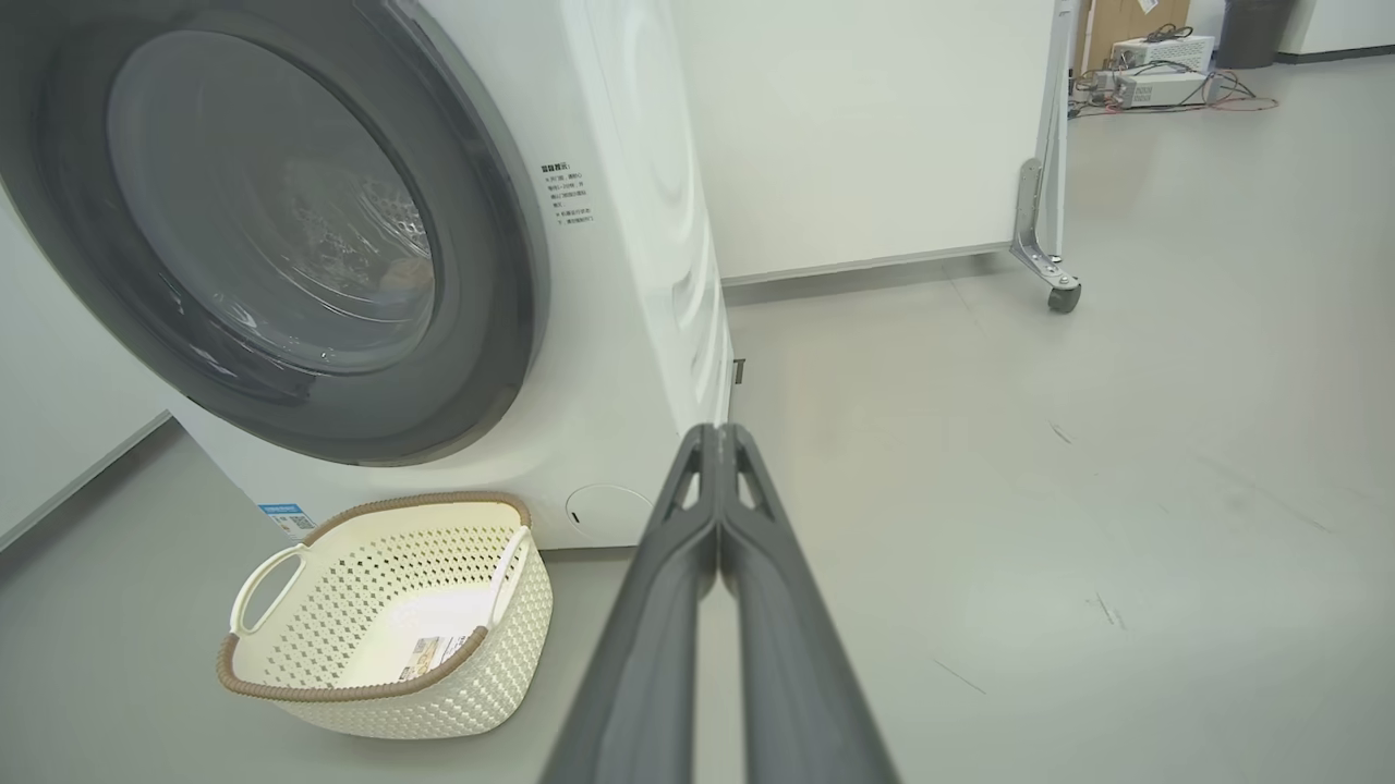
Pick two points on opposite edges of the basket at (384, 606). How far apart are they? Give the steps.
Physical span ≈ 25.7 cm
Edges: (384, 501), (384, 737)
Apparent span = 737 - 501 = 236 px
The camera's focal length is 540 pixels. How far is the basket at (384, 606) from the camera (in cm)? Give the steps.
Distance from the camera = focal length × physical span / apparent span = 540 × 25.7 / 236 = 58.8 cm
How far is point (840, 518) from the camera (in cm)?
69.1
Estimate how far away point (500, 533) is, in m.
0.635
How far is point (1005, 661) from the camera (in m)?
0.509
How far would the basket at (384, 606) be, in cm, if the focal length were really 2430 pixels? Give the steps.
Distance from the camera = focal length × physical span / apparent span = 2430 × 25.7 / 236 = 264.6 cm
